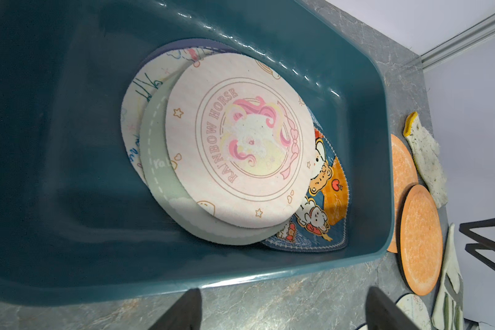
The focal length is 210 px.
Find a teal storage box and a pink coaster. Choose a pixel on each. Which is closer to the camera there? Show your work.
Teal storage box: at (79, 238), depth ≈ 15.4 cm
Pink coaster: at (240, 124), depth ≈ 21.6 cm
Comparison: 15.4 < 21.6
Closer: teal storage box
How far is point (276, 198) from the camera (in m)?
0.23
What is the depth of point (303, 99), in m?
0.29
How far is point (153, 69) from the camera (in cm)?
19.0
